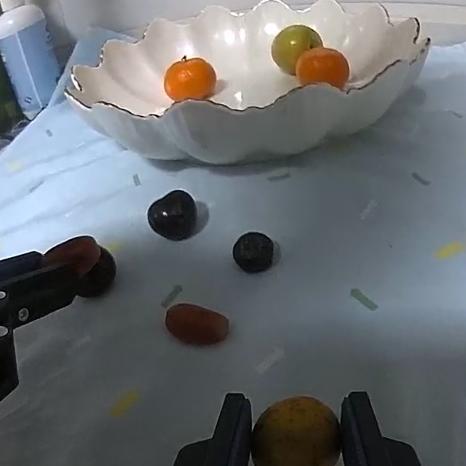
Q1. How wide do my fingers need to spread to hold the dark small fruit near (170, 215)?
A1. 2.8 cm.

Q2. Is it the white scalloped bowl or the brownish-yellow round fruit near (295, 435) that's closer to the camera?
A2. The brownish-yellow round fruit.

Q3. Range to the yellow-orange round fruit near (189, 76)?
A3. 35.5 cm.

